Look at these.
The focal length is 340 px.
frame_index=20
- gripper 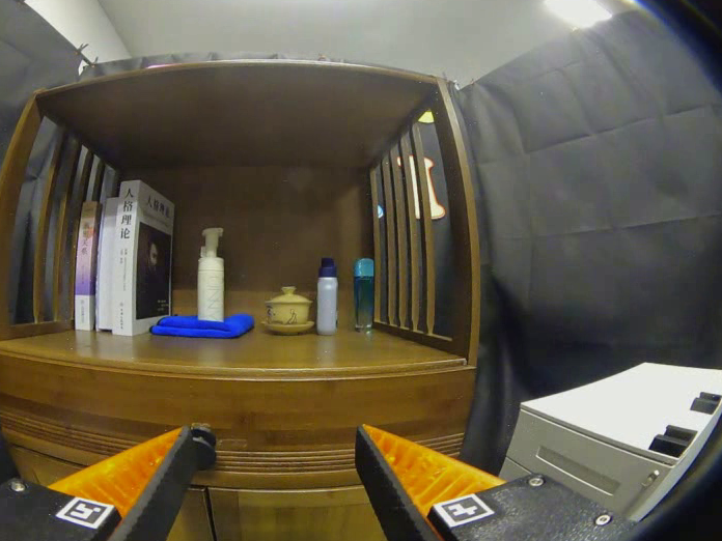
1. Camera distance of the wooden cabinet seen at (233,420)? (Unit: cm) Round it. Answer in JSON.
{"estimate_cm": 25}
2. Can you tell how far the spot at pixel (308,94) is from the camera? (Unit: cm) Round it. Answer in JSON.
{"estimate_cm": 38}
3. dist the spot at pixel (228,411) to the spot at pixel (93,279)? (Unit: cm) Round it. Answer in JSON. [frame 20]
{"estimate_cm": 34}
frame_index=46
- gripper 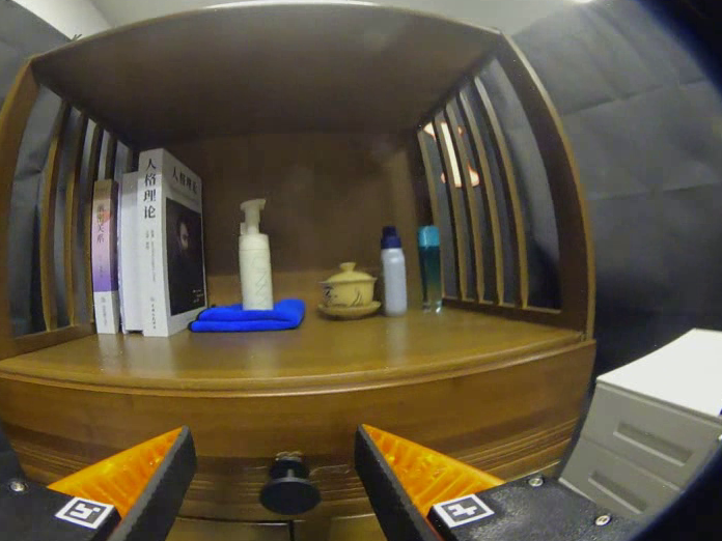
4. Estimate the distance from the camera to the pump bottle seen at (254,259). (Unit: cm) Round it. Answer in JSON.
{"estimate_cm": 43}
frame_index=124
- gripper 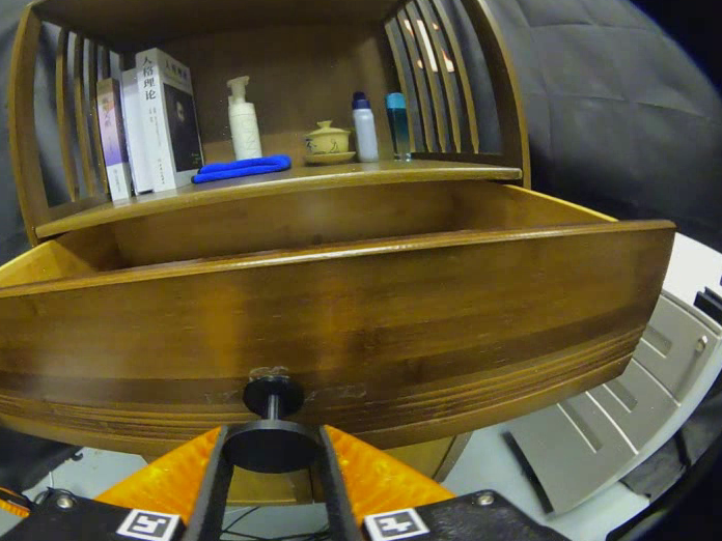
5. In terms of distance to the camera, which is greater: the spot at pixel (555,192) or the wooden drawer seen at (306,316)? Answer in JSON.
{"estimate": "spot at pixel (555,192)"}
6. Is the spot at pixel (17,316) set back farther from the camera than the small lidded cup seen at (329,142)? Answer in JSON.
{"estimate": false}
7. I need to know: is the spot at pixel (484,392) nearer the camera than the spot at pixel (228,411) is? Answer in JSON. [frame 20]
{"estimate": false}
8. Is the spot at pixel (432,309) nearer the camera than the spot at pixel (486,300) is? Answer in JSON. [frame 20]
{"estimate": true}
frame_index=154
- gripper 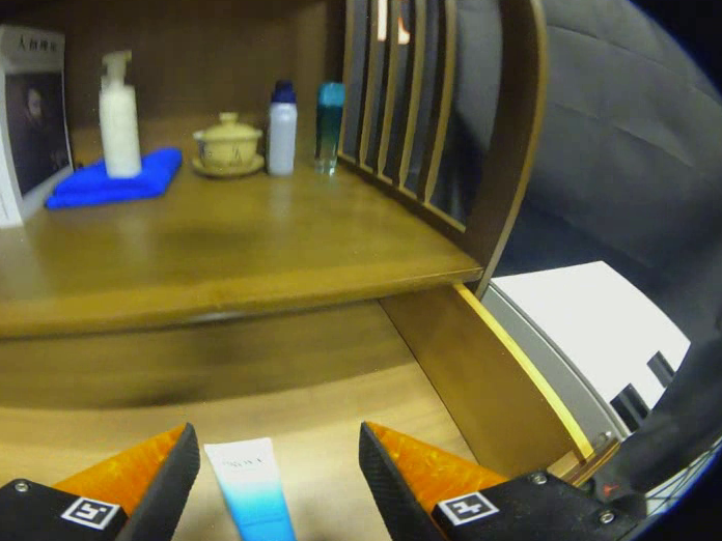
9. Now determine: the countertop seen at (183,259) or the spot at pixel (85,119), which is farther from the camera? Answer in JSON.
{"estimate": "spot at pixel (85,119)"}
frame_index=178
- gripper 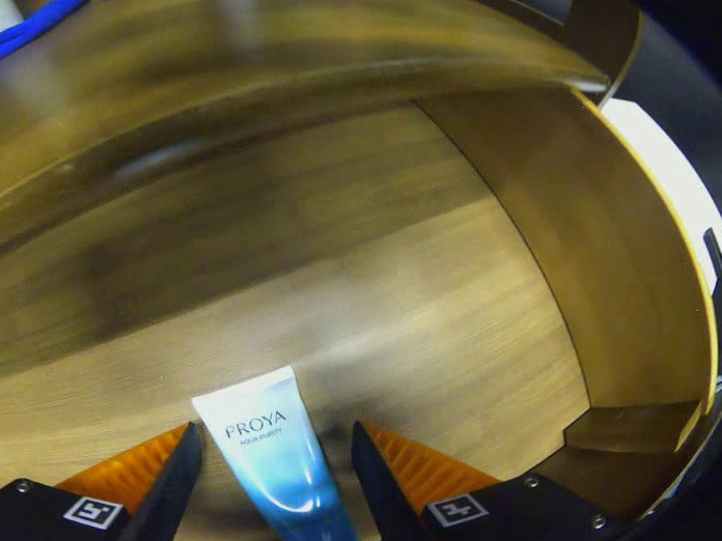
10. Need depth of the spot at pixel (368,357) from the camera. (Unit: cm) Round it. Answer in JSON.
{"estimate_cm": 16}
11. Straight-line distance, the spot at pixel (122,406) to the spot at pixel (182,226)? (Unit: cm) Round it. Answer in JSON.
{"estimate_cm": 12}
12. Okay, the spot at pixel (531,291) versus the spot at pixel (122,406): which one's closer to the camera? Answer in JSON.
{"estimate": "spot at pixel (122,406)"}
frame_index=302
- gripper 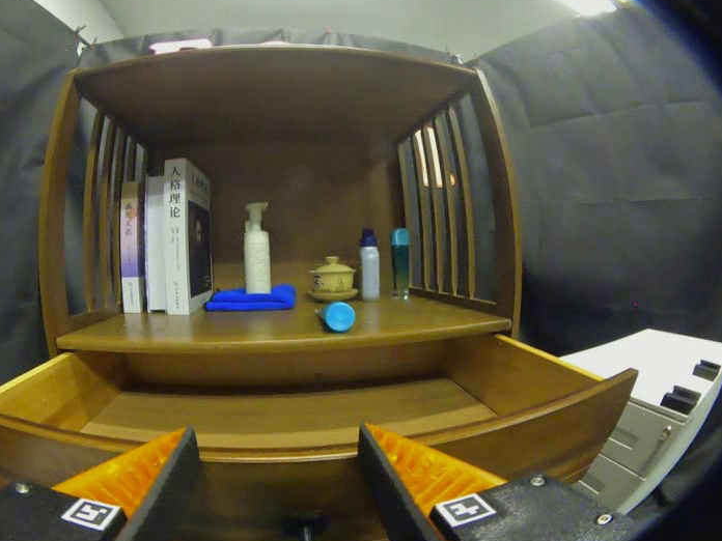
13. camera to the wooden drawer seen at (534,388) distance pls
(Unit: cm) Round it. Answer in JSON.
{"estimate_cm": 29}
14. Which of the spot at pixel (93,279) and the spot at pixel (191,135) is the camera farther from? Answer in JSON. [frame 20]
{"estimate": "spot at pixel (191,135)"}
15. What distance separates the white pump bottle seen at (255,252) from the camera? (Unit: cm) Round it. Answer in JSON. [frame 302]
{"estimate_cm": 53}
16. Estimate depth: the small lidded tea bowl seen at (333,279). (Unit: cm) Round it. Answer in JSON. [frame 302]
{"estimate_cm": 55}
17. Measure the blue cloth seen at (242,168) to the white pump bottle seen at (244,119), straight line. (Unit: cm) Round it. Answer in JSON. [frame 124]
{"estimate_cm": 10}
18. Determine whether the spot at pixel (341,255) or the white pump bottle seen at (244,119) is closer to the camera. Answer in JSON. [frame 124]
{"estimate": "spot at pixel (341,255)"}
